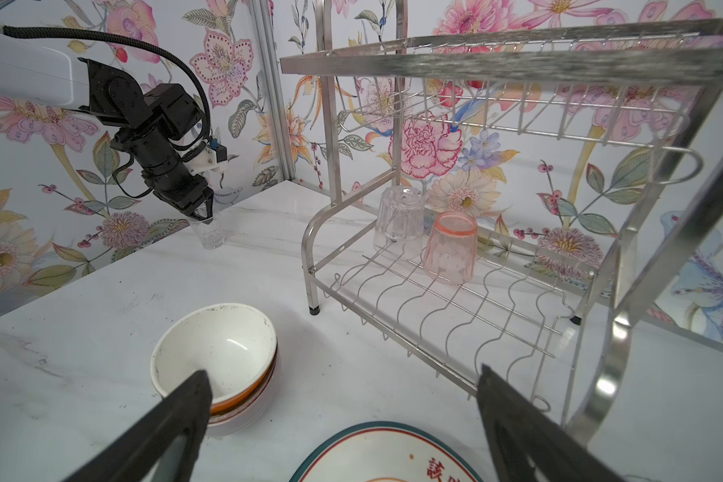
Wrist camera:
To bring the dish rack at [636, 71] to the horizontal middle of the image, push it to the left.
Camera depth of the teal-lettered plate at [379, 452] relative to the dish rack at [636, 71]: farther.
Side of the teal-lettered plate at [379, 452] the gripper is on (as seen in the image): left
